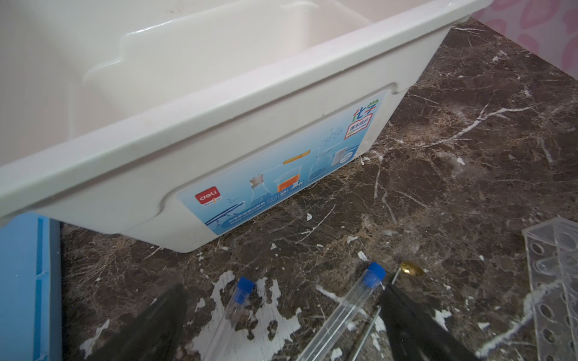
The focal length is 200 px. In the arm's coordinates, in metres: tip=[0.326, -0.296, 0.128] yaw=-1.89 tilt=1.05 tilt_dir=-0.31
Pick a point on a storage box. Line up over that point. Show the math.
Storage box: pixel (219, 149)
Spot straight below the gripper: (282, 309)
Offset right in the picture ≈ -0.033 m
Offset up in the picture ≈ 0.067 m
Picture right, in the arm's axes = (cos(yaw), sin(yaw)) = (cos(-1.89), sin(-1.89)) = (-0.314, -0.949)
Picture up, in the arm's axes = (-sin(yaw), cos(yaw)) = (0.949, -0.314)
Move = offset right * picture right + offset up * picture up = -0.033 * (-0.314, -0.949) + 0.067 * (0.949, -0.314) = (0.074, 0.010) m
Target = tip + move = (0.326, -0.296) + (0.074, 0.010) = (0.400, -0.286) m
Length of the move = sqrt(0.074^2 + 0.010^2) = 0.075 m
Already lined up (within 0.02 m)? 0.075 >= 0.02, so no
